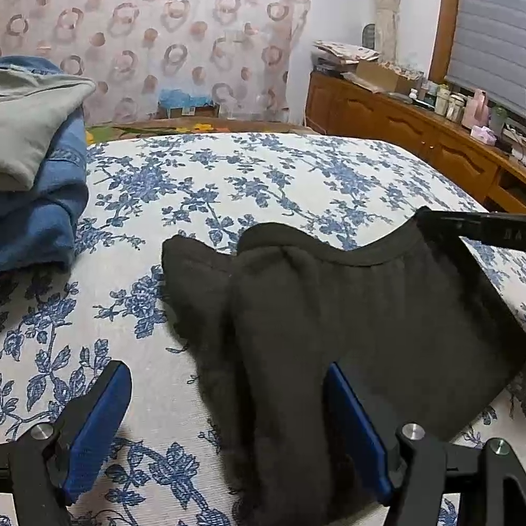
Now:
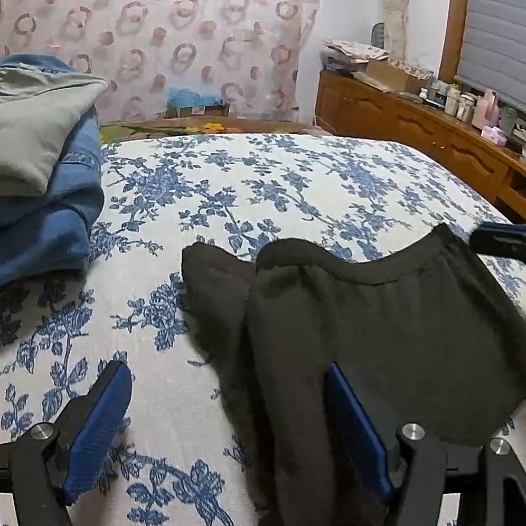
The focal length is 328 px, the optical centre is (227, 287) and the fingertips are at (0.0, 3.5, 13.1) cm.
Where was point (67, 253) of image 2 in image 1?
[52, 246]
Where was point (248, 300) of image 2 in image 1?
[229, 289]
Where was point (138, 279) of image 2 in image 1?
[121, 271]
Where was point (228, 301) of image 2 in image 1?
[206, 293]
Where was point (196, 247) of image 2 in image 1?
[176, 241]
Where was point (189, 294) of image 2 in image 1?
[168, 286]
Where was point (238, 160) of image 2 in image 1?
[222, 158]
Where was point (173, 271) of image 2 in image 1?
[154, 264]
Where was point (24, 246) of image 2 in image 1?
[12, 239]
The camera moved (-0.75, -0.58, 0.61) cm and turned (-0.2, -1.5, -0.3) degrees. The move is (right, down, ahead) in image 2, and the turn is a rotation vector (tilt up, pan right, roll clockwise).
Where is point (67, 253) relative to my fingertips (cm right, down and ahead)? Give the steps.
Same point in image 1: (52, 246)
Lens distortion: too large to triangulate
Depth ≈ 15.9 cm
Right of the camera ≈ -8.5 cm
Down from the camera ≈ -1.8 cm
Offset = (right, down, depth) - fingertips = (-8.5, -1.8, 15.9) - (0.0, 3.5, 13.1) = (-8.5, -5.3, 2.8) cm
If I closed now, would that point be between the fingertips? no
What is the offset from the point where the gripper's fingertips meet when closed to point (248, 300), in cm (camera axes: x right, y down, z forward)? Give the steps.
Same point in image 1: (229, 289)
Lens distortion: small
Without the rotation = (229, 289) rotated by (0.2, 1.5, 0.3) degrees = (238, 288)
Disparity in y = 288 - 300 = -12 px
Pixels from centre = 288 - 287 = 1 px
Depth = (focal length · move down - pixels from centre · move ahead) / disparity = (328 · (-0.58) - 1 · 0.61) / (-12) = (-190.24 - 0.61) / (-12) = -190.85 / (-12) = 15.9 cm
Right of the camera = (x - centre x) · depth / focal length = (248 - 227) · 15.9 / 328 = 1.0 cm
Down from the camera = (y - centre y) · depth / focal length = (300 - 287) · 15.9 / 328 = 0.6 cm
Offset = (right, down, depth) - fingertips = (1.0, 0.6, 15.9) - (0.0, 3.5, 13.1) = (1.0, -2.9, 2.8) cm
If I closed now, would that point be between the fingertips? no
